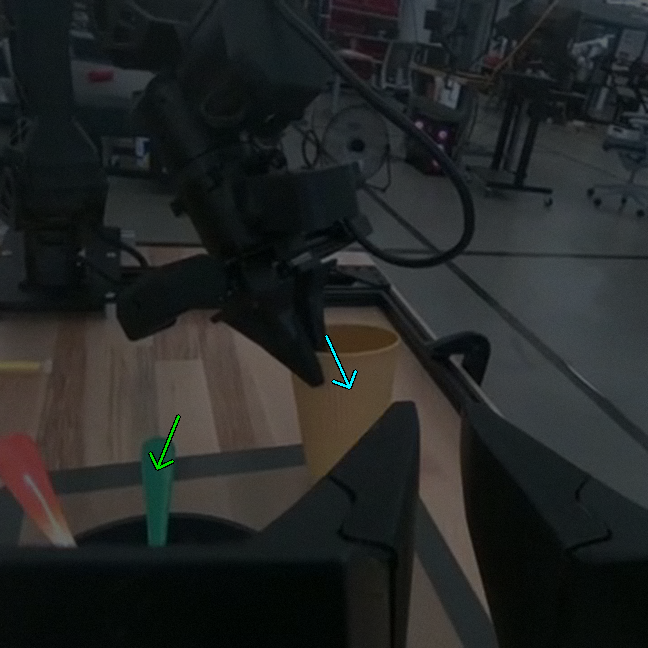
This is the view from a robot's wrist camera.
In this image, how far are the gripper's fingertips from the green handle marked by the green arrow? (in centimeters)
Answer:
23.6 cm
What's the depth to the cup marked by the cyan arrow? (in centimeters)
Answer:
37.8 cm
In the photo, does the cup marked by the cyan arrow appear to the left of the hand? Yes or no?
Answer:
yes
